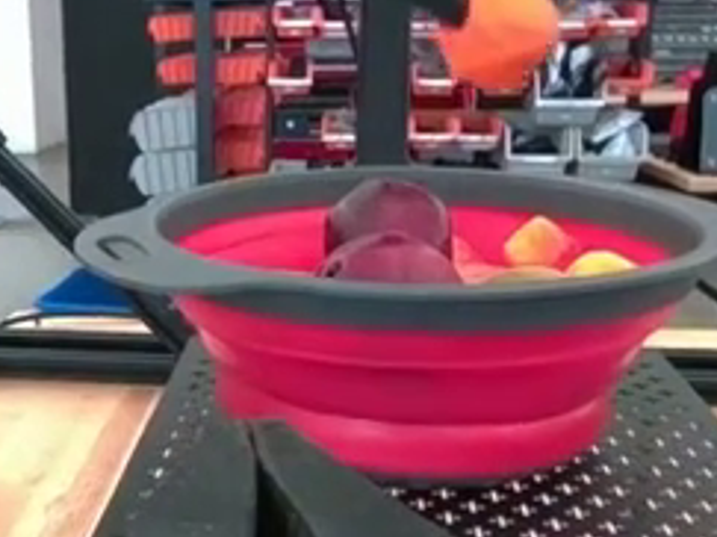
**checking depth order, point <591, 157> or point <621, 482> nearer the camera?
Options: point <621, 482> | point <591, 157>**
point <621, 482>

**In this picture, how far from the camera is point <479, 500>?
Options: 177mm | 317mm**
317mm

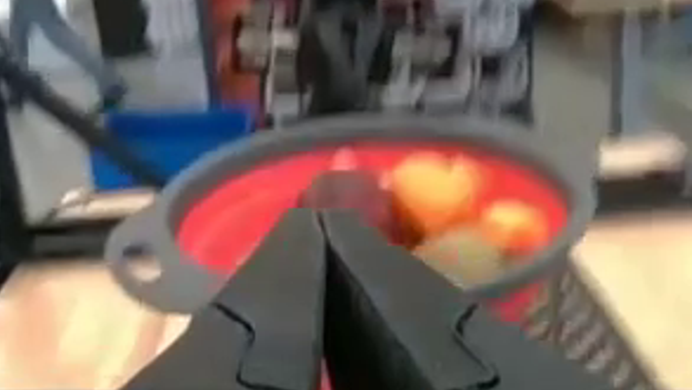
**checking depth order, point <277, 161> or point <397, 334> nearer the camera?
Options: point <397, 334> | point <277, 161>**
point <397, 334>

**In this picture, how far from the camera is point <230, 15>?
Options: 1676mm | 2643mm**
2643mm

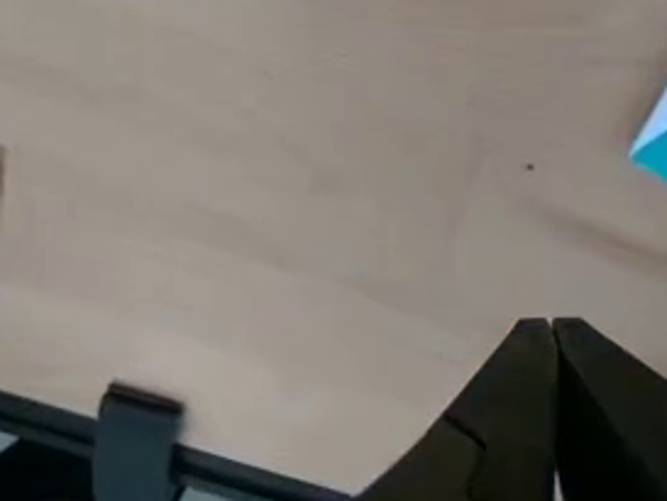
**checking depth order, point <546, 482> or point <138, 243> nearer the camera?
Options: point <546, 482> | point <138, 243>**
point <546, 482>

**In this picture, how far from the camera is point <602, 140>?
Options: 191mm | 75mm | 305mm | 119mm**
191mm

